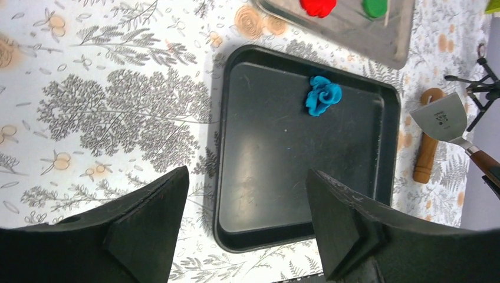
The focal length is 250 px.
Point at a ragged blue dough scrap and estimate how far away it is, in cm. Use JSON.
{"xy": [325, 94], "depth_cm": 35.3}
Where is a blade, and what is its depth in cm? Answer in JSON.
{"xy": [440, 117], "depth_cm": 47.5}
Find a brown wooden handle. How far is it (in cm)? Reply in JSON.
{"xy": [422, 171], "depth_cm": 51.8}
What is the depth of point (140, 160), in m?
0.26
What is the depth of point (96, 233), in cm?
6.1
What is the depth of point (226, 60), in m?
0.29
